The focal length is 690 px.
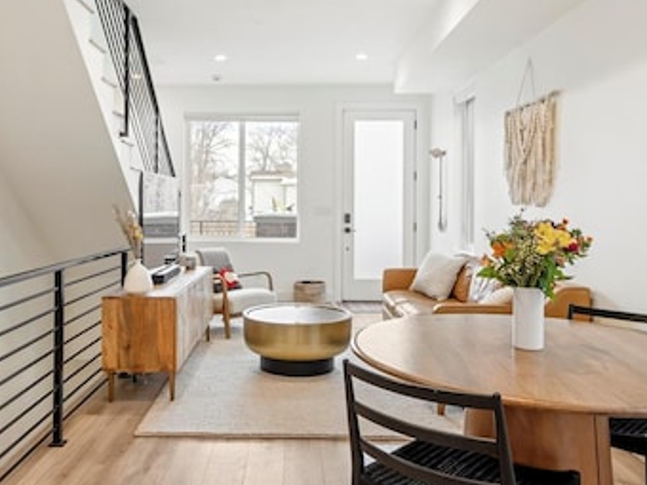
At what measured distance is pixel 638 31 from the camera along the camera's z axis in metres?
3.49

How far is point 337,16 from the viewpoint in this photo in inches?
216

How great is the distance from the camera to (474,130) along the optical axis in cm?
664

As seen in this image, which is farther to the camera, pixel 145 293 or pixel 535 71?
pixel 535 71

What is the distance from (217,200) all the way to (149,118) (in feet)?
8.81

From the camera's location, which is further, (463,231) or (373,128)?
(373,128)

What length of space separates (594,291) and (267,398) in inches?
76.8

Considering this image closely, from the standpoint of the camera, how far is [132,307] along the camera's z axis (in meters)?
3.88

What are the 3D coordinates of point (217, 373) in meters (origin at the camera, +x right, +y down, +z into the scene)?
(-0.72, 0.89, 4.57)

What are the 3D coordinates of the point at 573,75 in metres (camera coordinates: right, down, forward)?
(1.48, -0.99, 4.28)

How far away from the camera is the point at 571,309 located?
289cm

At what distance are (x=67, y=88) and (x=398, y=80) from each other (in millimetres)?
3886

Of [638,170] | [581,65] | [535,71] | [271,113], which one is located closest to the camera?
[638,170]

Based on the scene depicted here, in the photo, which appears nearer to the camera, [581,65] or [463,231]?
[581,65]

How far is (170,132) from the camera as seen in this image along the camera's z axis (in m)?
8.17

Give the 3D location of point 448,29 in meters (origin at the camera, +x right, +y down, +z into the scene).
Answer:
(0.86, -1.48, 4.99)

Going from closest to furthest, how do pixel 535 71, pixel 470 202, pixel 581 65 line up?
pixel 581 65
pixel 535 71
pixel 470 202

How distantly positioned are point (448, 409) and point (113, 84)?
2956mm

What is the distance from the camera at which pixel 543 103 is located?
4.68 m

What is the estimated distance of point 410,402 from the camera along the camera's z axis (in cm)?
399

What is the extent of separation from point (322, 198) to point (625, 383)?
6694 mm

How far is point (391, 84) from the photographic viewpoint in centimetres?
834

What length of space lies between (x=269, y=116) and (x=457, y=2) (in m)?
3.94
